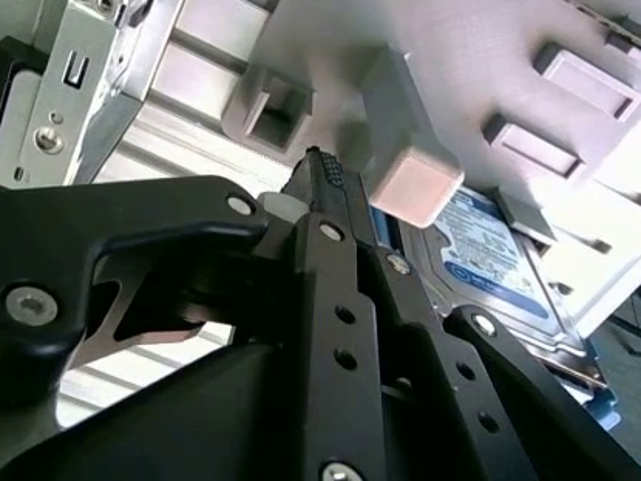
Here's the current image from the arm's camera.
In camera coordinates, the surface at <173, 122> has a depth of 14.5 in.
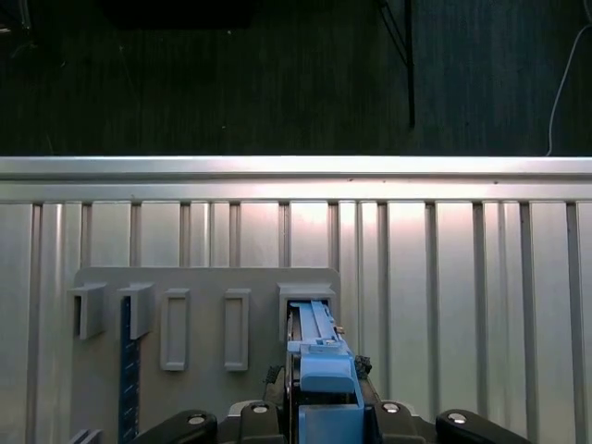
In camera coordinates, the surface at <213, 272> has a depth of 11.1 in.
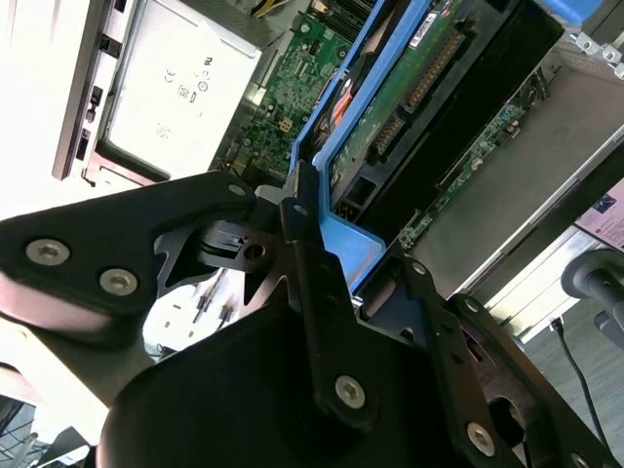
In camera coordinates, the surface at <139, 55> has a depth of 10.0 in.
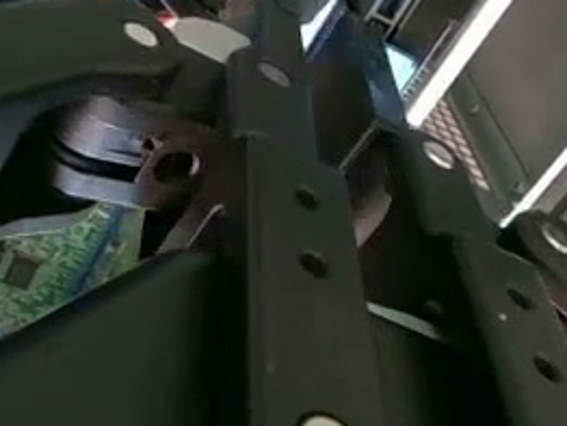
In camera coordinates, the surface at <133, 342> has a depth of 3.0 in.
